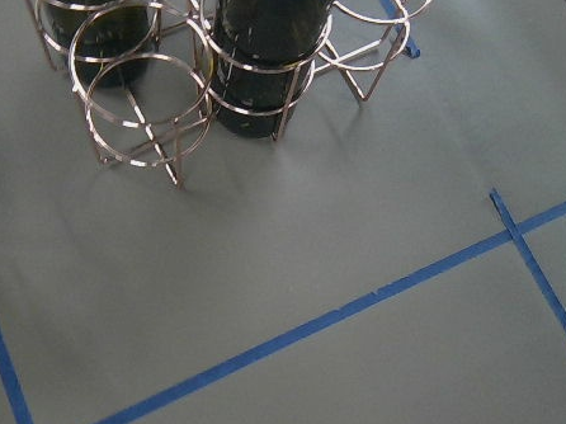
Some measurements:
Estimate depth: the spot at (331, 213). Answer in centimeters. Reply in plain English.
It's roughly 47.8 cm from the lens.
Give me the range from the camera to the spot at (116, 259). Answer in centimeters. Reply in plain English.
It's roughly 44.1 cm from the lens.
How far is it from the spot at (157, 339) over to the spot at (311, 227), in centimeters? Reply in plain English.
Best guess: 14.6 cm.
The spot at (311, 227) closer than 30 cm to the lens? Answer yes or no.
no
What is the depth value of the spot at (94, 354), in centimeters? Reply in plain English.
The camera is 41.7 cm from the spot at (94, 354).
